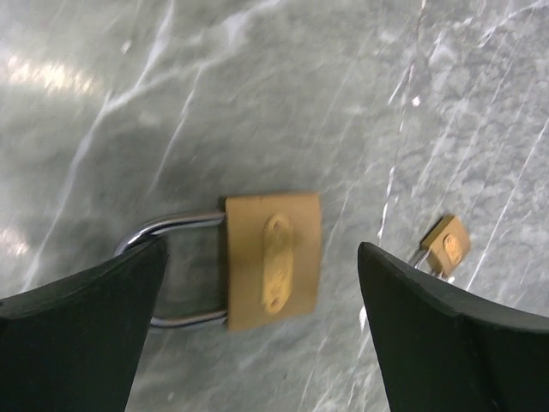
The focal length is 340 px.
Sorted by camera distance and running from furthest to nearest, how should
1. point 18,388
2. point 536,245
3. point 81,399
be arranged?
1. point 536,245
2. point 81,399
3. point 18,388

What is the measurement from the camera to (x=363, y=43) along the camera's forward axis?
0.595 feet

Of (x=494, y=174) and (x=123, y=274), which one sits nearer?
(x=123, y=274)

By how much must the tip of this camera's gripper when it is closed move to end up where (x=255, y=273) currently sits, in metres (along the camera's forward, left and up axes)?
(0.009, 0.003, -0.013)

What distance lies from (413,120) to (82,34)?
0.180 metres

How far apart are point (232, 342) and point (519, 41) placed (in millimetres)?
284

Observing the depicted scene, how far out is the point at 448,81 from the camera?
21.7 cm

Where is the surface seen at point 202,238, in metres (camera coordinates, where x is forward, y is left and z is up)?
(0.162, 0.034, -0.014)

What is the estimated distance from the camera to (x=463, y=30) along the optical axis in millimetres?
214

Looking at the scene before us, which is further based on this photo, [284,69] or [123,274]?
[284,69]

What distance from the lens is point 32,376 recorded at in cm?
7.0

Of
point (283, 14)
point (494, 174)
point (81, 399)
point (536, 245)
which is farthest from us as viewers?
point (536, 245)

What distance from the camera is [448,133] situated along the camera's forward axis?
0.226 metres

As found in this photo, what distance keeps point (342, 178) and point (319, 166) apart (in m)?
0.018

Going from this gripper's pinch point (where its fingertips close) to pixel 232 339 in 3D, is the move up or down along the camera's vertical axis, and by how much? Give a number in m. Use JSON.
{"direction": "down", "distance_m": 0.053}

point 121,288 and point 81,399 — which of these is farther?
point 121,288

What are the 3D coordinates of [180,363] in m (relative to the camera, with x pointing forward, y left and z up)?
(0.170, 0.047, -0.079)

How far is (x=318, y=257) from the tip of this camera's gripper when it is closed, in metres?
0.041

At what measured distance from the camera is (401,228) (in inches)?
8.79

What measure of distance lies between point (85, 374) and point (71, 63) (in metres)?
0.108

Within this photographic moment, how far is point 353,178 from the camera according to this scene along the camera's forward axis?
0.645ft

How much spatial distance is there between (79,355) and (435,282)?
0.099 m

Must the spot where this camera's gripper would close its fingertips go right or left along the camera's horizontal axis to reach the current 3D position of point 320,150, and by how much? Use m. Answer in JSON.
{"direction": "right", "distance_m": 0.031}

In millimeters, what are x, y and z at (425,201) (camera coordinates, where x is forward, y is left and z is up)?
(229, -104, 5)

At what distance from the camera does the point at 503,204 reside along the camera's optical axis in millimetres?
273

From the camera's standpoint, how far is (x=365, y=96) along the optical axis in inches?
7.44

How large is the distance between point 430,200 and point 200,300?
16.6 centimetres
